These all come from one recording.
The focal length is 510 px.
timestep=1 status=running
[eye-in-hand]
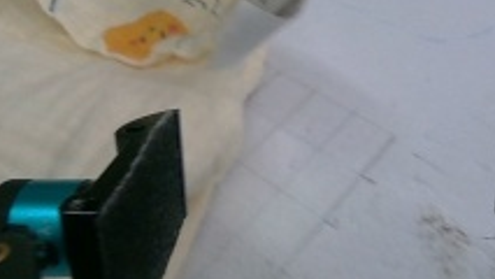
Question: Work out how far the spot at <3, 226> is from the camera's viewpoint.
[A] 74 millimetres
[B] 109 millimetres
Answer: [A]

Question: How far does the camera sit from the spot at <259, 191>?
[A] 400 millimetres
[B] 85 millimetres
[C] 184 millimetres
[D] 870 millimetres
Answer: [C]

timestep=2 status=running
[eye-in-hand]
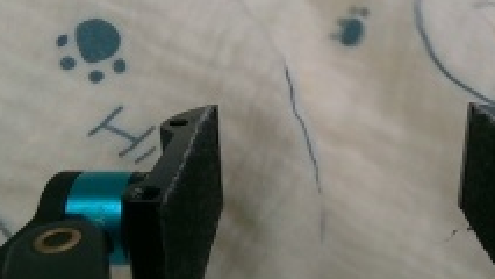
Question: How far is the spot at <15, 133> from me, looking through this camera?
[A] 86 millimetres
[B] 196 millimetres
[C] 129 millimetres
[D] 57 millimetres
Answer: [C]

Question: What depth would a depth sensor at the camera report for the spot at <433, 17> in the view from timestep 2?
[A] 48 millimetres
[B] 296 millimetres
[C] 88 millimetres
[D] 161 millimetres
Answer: [D]

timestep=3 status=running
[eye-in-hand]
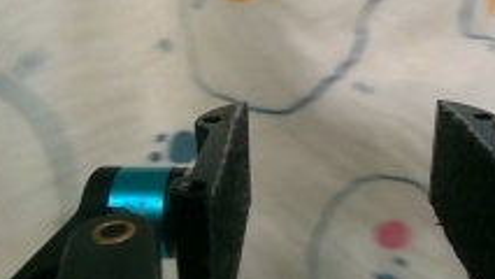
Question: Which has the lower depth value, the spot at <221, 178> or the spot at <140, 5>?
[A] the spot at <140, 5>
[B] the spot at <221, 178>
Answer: [B]

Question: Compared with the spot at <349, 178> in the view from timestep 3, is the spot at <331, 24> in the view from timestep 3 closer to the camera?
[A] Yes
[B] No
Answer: [B]

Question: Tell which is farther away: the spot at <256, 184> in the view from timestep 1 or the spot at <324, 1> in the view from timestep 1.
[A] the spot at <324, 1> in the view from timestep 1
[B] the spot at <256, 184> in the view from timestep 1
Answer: [A]

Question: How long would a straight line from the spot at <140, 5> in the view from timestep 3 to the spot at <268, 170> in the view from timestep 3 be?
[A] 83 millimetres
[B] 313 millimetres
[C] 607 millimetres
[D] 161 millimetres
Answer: [A]

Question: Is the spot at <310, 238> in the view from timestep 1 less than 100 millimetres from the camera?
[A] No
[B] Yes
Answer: [A]

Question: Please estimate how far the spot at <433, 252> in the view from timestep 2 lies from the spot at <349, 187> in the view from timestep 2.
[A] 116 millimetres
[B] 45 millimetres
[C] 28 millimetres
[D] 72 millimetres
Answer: [C]

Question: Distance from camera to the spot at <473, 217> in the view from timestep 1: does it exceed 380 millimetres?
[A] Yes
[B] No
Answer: [B]

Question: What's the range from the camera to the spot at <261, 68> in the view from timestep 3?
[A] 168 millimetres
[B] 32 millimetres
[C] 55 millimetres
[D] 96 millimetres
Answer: [A]

